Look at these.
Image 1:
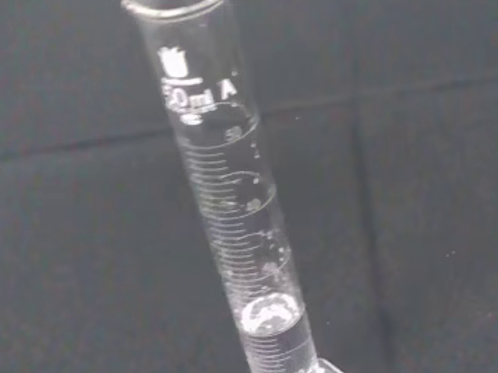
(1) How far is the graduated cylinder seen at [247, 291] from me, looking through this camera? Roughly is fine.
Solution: 298 mm
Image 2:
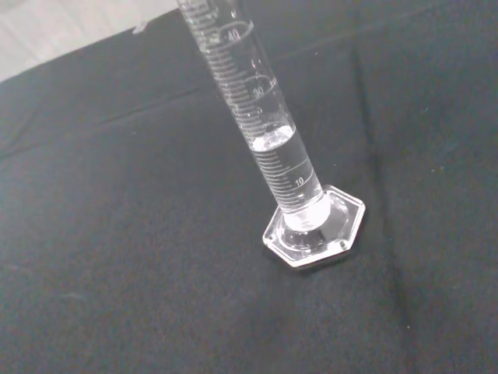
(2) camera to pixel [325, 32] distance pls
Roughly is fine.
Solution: 486 mm
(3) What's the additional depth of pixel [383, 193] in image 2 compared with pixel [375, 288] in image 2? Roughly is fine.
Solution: 47 mm
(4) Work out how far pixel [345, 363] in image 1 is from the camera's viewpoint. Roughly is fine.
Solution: 377 mm
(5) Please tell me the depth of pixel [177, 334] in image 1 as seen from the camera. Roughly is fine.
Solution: 414 mm
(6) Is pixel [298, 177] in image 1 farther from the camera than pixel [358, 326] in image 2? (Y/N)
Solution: Y
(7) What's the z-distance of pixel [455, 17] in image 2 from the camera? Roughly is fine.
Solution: 406 mm
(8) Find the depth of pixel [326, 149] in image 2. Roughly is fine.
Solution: 337 mm
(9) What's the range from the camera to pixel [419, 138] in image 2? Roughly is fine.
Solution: 306 mm
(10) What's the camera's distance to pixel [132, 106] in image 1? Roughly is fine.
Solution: 593 mm
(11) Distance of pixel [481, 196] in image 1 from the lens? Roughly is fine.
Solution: 446 mm
